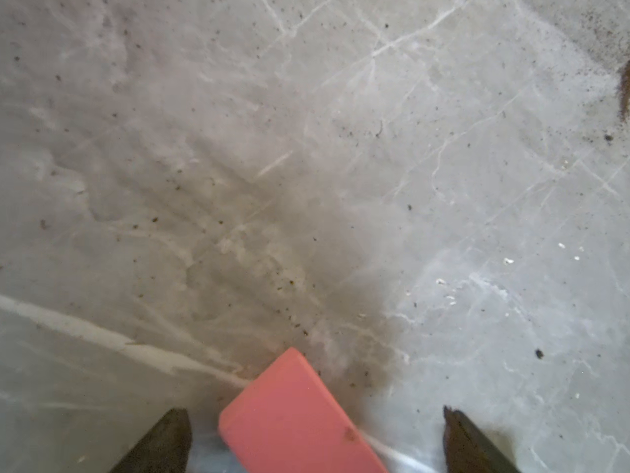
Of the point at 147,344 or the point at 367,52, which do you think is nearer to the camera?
the point at 147,344

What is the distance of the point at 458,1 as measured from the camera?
0.14 meters

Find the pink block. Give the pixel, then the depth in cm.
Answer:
(310, 453), 8.5 cm

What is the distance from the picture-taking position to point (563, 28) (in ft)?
0.52

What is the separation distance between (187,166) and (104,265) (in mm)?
37

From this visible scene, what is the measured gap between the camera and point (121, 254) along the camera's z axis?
0.10 meters

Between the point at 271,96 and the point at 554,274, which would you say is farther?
the point at 554,274

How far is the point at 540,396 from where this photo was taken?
0.419 ft

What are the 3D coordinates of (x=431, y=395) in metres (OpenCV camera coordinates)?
(0.041, 0.052, 0.117)

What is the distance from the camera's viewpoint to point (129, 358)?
0.10 meters

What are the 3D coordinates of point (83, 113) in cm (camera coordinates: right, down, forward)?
(-7.0, -3.5, 10.0)

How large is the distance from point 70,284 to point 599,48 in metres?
0.24

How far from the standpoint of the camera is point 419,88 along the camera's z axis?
13.2cm

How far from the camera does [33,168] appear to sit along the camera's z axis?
0.10 metres

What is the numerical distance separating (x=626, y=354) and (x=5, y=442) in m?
0.22

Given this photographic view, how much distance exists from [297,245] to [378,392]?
0.05 metres

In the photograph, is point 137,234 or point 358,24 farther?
point 358,24

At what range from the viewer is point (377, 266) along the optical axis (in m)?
0.12
